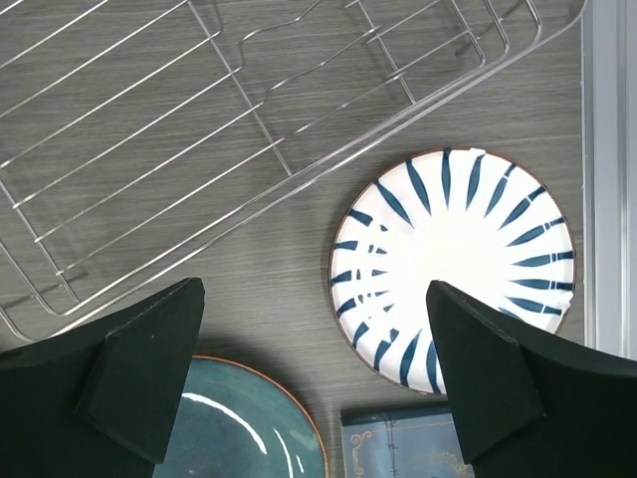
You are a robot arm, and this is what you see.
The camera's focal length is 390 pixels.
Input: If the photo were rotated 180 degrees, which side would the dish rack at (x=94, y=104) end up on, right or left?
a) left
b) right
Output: b)
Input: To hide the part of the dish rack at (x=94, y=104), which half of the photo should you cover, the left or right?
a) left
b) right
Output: a)
